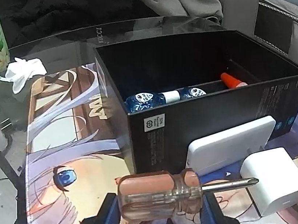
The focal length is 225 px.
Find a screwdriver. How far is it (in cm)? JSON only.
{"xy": [163, 196], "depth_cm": 11.3}
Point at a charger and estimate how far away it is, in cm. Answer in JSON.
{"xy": [274, 186], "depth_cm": 14.0}
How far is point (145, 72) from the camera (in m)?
0.235
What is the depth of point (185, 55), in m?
0.241
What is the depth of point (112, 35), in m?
0.449
